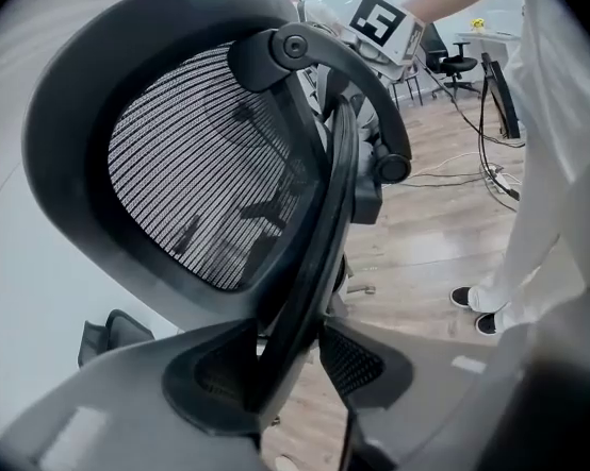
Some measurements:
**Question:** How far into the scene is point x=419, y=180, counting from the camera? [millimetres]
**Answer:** It's about 1096mm away.

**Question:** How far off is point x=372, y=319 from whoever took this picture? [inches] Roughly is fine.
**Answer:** It's 32in away.

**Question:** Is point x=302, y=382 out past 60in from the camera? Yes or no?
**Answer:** no

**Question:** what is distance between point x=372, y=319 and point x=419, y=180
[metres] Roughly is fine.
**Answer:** Best guess: 1.13m.

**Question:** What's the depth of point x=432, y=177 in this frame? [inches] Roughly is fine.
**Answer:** Maybe 40in.

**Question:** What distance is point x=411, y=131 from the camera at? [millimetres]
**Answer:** The depth is 1421mm.

